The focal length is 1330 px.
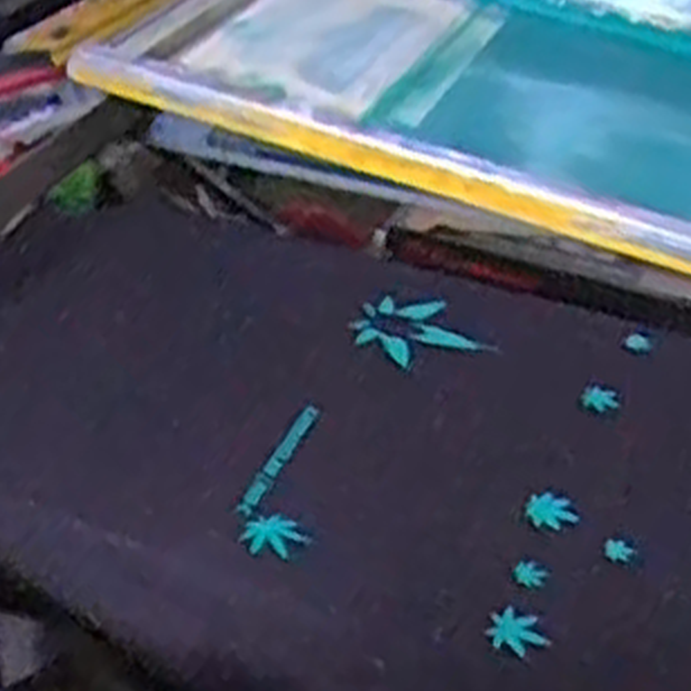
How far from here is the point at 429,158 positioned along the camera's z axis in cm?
119.5

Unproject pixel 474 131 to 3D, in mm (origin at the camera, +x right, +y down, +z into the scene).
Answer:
(138, -229, 1422)

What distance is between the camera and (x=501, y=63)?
1488 millimetres

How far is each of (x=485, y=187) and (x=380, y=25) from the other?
385 millimetres

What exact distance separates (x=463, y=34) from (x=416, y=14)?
0.197 feet

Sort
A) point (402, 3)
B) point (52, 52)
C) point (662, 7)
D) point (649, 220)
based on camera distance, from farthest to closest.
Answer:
point (662, 7), point (402, 3), point (52, 52), point (649, 220)

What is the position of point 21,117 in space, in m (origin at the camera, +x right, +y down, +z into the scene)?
(-0.333, -0.234, 1.347)

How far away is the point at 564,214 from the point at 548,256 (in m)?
0.401

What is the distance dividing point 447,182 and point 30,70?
0.457m

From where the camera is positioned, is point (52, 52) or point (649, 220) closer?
point (649, 220)

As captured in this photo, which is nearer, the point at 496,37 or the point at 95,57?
the point at 95,57

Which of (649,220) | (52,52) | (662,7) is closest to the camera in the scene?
(649,220)

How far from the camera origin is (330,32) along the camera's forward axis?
1.422m

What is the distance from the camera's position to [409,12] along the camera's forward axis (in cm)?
150.1

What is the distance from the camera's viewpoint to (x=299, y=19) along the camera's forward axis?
4.751ft

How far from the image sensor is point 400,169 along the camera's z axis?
1.207 m

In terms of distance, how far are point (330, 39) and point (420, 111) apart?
0.174 meters

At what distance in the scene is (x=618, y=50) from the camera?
1.544m

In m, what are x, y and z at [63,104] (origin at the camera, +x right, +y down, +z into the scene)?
(-0.290, -0.249, 1.353)

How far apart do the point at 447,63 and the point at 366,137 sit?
9.51 inches

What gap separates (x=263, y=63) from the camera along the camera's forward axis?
1.318 m

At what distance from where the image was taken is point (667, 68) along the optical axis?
1584mm

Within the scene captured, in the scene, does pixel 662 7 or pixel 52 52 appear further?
pixel 662 7
